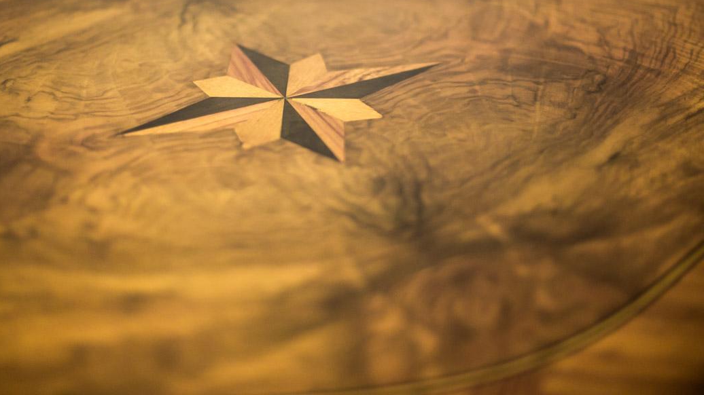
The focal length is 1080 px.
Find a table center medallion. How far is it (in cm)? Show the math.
Position in the image: (283, 102)
Edge pixels: (121, 134), (435, 63)
Apparent size = √((435 − 121)² + (134 − 63)²) = 322 px
Physical size ≈ 14.0 cm
Depth = focal length × physical size / apparent size = 1080 × 14.0 / 322 = 47.0 cm
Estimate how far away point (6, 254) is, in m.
0.400
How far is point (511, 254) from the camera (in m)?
0.393
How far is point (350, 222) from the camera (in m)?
0.406
